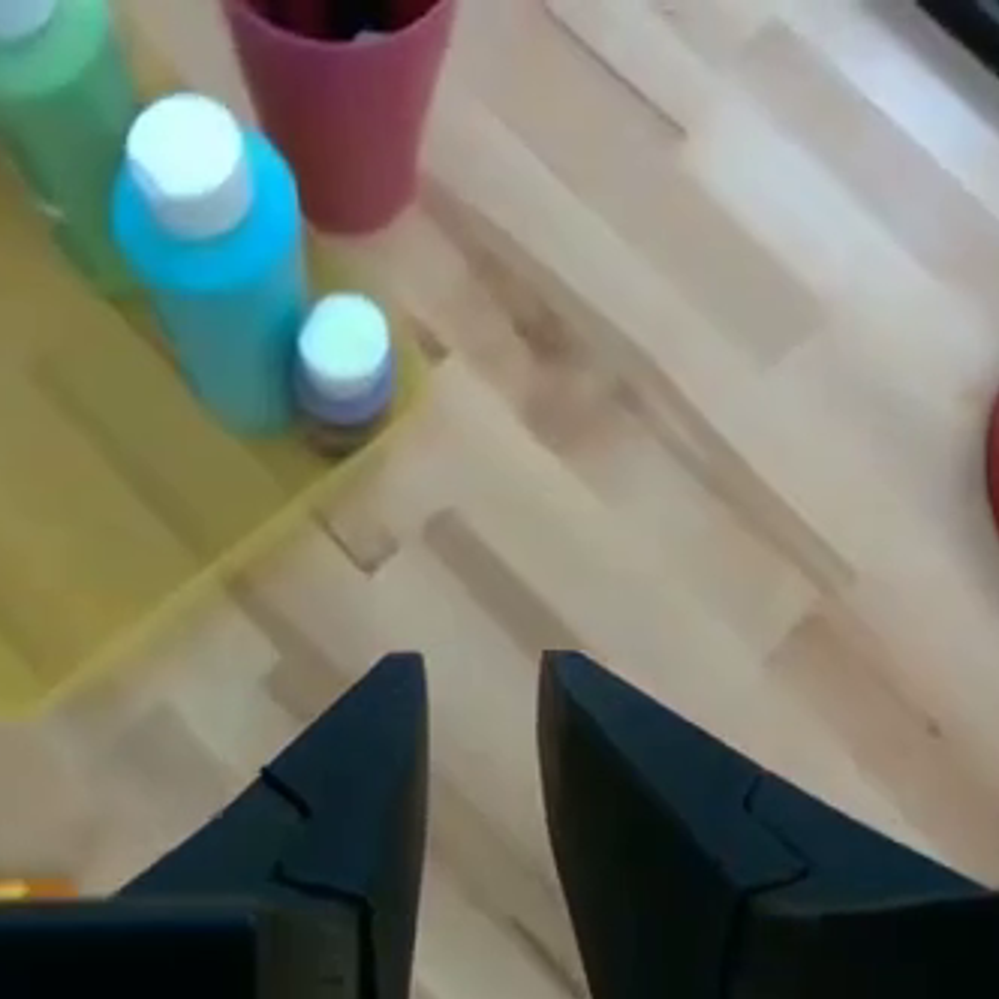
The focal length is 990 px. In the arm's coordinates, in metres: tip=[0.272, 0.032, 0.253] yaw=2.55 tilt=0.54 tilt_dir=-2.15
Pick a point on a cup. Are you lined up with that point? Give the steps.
Cup: pixel (344, 91)
Going straight down, the gripper lands at: (443, 711)
Offset right in the image: about -0.033 m
Offset up in the image: about 0.189 m
Image right, in the arm's axes = (cos(yaw), sin(yaw)) = (cos(2.55), sin(2.55)) = (-0.830, 0.558)
Image up, in the arm's axes = (-sin(yaw), cos(yaw)) = (-0.558, -0.830)
Move = offset right * image right + offset up * image up = -0.033 * (-0.830, 0.558) + 0.189 * (-0.558, -0.830) = (-0.078, -0.175) m
Goal = tip + move = (0.272, 0.032) + (-0.078, -0.175) = (0.194, -0.143) m
Distance to move = sqrt((-0.078)^2 + (-0.175)^2) = 0.192 m
Lined up (within 0.02 m)? 0.192 >= 0.02, so no
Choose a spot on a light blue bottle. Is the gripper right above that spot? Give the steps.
Light blue bottle: pixel (206, 191)
Going straight down, the gripper lands at: (443, 711)
Offset right in the image: about -0.061 m
Offset up in the image: about 0.121 m
Image right, in the arm's axes = (cos(yaw), sin(yaw)) = (cos(2.55), sin(2.55)) = (-0.830, 0.558)
Image up, in the arm's axes = (-sin(yaw), cos(yaw)) = (-0.558, -0.830)
Move = offset right * image right + offset up * image up = -0.061 * (-0.830, 0.558) + 0.121 * (-0.558, -0.830) = (-0.017, -0.134) m
Goal = tip + move = (0.272, 0.032) + (-0.017, -0.134) = (0.255, -0.102) m
Distance to move = sqrt((-0.017)^2 + (-0.134)^2) = 0.135 m
Lined up (within 0.02 m)? 0.135 >= 0.02, so no
